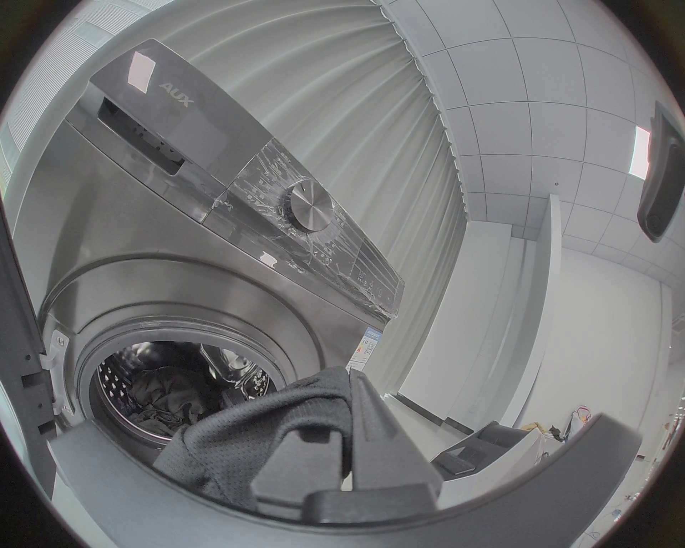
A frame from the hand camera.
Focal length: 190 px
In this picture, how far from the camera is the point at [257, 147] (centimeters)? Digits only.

15.3

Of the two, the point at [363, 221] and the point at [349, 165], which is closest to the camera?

point at [349, 165]

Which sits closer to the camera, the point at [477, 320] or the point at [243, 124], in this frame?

point at [243, 124]

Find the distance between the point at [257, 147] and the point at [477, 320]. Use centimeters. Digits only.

262.9

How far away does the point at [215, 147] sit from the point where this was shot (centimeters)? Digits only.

12.4

